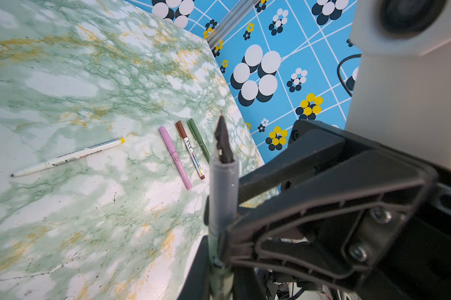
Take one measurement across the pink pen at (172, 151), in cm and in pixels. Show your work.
True span ≈ 13.7 cm
Opposite edges: (161, 126), (190, 189)
Span in pixels = √((190 − 161)² + (189 − 126)²) = 69 px
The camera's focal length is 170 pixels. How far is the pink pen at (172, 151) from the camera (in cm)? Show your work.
Distance = focal length × true span ÷ span in pixels = 170 × 13.7 ÷ 69 = 33.8 cm
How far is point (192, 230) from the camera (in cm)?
33.6
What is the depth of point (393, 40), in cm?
6.4
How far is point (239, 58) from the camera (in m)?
0.752
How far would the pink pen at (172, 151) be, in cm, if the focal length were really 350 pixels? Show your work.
Distance = focal length × true span ÷ span in pixels = 350 × 13.7 ÷ 69 = 69.5 cm
